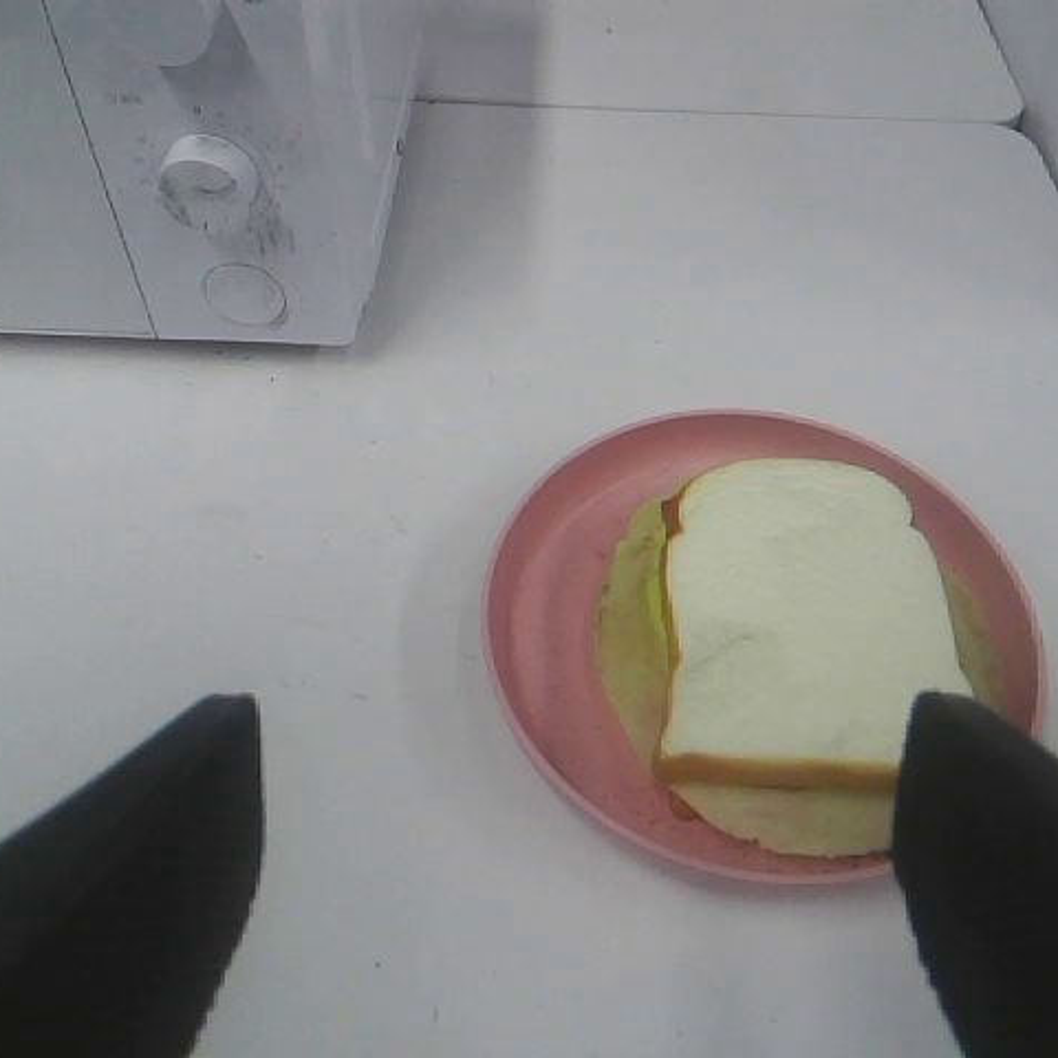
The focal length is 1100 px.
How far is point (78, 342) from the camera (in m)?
0.54
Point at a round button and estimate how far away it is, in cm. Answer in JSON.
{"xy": [243, 296], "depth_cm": 49.8}
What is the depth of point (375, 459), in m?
0.50
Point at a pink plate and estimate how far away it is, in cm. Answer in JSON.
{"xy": [563, 534], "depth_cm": 46.1}
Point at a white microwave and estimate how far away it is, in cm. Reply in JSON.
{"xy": [106, 166], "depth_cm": 44.9}
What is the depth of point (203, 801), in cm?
10.0
